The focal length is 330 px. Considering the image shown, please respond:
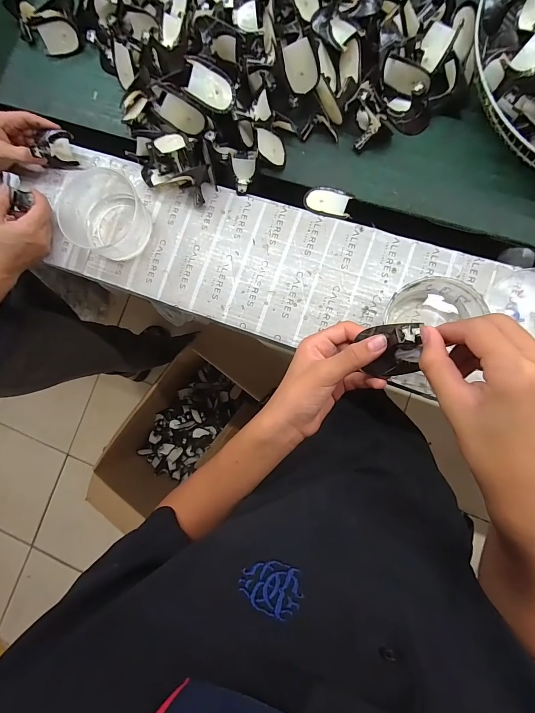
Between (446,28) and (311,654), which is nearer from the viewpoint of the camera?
(311,654)

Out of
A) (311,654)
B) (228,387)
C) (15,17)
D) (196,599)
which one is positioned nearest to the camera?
(311,654)

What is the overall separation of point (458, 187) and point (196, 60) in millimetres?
403

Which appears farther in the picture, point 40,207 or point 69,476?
point 69,476

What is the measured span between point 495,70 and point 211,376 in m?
1.073

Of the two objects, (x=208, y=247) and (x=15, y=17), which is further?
(x=15, y=17)

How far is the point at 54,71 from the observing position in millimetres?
604

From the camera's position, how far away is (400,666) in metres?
0.183

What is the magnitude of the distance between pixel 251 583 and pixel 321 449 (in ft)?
0.681

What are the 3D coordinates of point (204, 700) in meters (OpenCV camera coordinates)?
(-0.029, 0.156, 0.149)

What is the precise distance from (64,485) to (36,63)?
151.0 cm

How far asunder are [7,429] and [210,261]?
166.7cm

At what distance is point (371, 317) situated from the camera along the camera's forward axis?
457mm

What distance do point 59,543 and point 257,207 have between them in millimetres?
1749

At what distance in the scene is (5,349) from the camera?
60.1cm

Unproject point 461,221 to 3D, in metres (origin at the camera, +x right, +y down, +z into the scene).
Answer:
(0.277, -0.192, 0.472)

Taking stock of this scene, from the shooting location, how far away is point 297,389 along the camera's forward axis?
31.0 cm

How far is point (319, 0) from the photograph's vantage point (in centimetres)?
48.2

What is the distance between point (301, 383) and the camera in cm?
30.8

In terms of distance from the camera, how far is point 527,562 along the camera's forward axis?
0.236 metres

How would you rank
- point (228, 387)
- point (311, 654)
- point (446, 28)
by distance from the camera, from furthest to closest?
point (228, 387) → point (446, 28) → point (311, 654)

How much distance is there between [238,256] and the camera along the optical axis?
1.608ft

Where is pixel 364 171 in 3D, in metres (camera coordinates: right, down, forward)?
(0.147, -0.282, 0.503)
